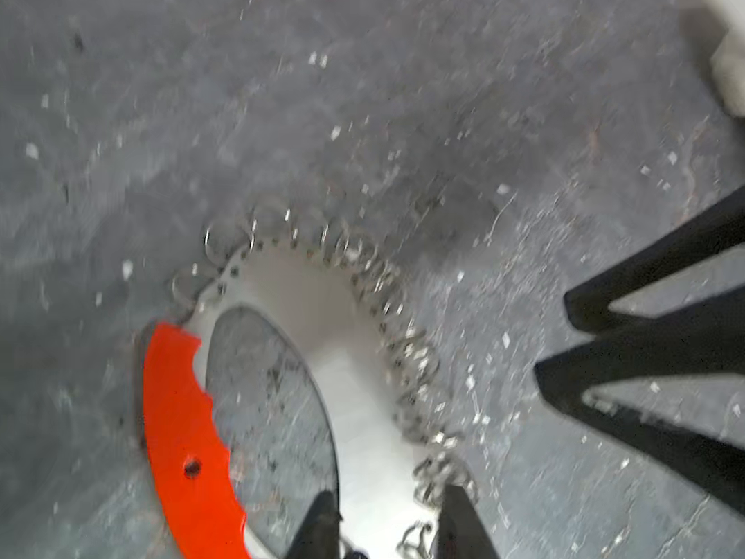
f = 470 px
[request] Do we move right or left to line up with the red curved grip @ (190, 455)?
[reply] left
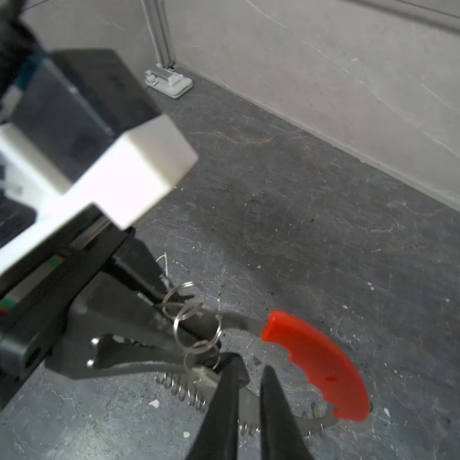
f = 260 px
[request] Do we move right or left to line up with the red curved grip @ (318, 356)?
[reply] right
